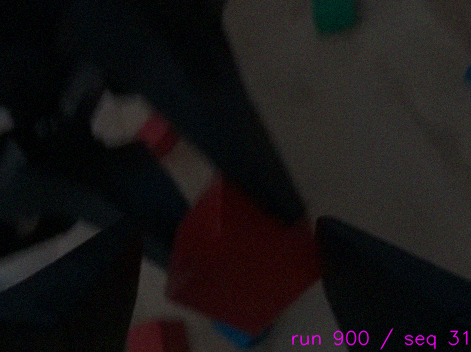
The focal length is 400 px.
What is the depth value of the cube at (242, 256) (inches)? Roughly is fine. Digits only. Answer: 4
